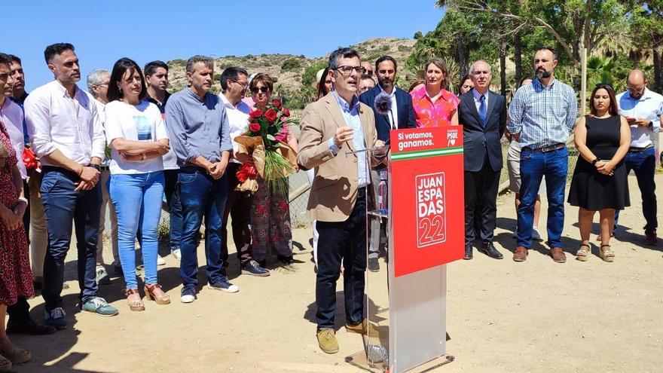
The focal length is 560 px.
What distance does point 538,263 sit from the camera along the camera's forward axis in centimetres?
648

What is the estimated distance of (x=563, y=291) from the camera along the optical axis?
5.50 meters

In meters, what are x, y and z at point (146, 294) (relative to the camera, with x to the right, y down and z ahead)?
(-1.80, 1.05, 5.48)

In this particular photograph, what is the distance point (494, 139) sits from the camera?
21.5 ft

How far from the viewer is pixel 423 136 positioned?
3.51 meters

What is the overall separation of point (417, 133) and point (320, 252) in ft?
4.08

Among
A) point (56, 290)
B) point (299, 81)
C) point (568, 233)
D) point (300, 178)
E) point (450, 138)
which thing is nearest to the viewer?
point (450, 138)

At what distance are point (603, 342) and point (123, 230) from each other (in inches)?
162

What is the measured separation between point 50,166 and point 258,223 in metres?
2.38

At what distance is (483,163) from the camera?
21.5ft

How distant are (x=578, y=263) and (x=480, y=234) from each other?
1.26 m

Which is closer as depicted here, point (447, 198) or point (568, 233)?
point (447, 198)

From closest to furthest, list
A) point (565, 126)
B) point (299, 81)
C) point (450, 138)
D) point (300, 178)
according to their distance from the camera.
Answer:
point (450, 138) < point (565, 126) < point (300, 178) < point (299, 81)

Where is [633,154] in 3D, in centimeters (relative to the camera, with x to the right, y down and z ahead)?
(378, -41, 708)

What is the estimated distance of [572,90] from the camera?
21.7ft

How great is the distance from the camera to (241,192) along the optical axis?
620 centimetres

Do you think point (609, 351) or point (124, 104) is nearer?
point (609, 351)

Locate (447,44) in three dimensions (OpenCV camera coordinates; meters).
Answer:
(9.52, -11.66, 46.44)

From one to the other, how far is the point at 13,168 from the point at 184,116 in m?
1.69

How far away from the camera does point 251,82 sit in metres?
6.25

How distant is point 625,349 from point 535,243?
326 cm

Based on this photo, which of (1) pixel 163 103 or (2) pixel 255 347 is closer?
(2) pixel 255 347

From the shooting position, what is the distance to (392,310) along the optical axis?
3.62m
